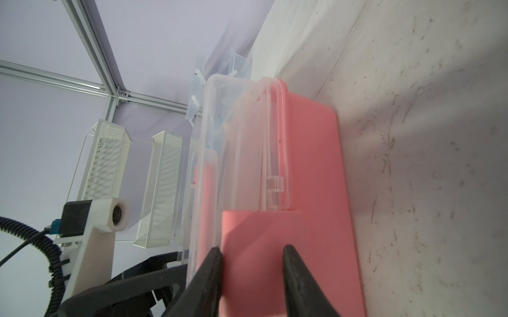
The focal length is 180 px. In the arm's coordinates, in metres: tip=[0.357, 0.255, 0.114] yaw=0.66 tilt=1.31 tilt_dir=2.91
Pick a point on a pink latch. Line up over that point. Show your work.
Pink latch: pixel (255, 233)
Spot straight below the gripper: (379, 251)
Gap right in the picture ≈ 0.009 m (measured in the arm's xy plane; from this camera angle, the point appears left of the landing spot)
Gap up in the picture ≈ 0.012 m
Picture right, in the arm's axes = (cos(yaw), sin(yaw)) = (cos(0.66), sin(0.66)) = (0.790, 0.613)
Picture up, in the arm's axes = (-sin(yaw), cos(yaw)) = (-0.613, 0.790)
Move = gap right × picture right + gap up × picture up = 0.009 × (0.790, 0.613) + 0.012 × (-0.613, 0.790) = (0.000, 0.015) m
Goal = tip + move = (0.357, 0.255) + (0.000, 0.015) = (0.357, 0.270) m
Distance to move = √(0.000² + 0.015²) = 0.015 m
Lined up before the move (within 0.02 m)? 0.015 < 0.02, so yes
